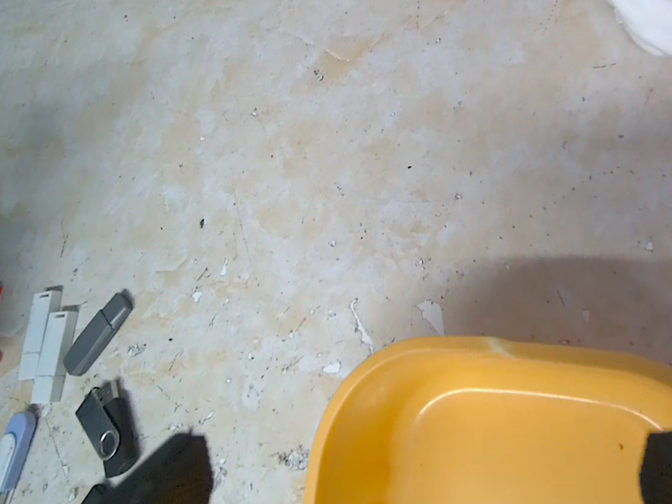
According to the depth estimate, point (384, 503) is 0.245 m from the camera.
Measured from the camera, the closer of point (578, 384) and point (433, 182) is point (578, 384).
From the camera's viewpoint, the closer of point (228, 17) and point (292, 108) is point (292, 108).
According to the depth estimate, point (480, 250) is 0.259 m from the camera.
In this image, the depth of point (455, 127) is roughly 0.281 m.
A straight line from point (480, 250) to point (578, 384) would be 0.077 m long.
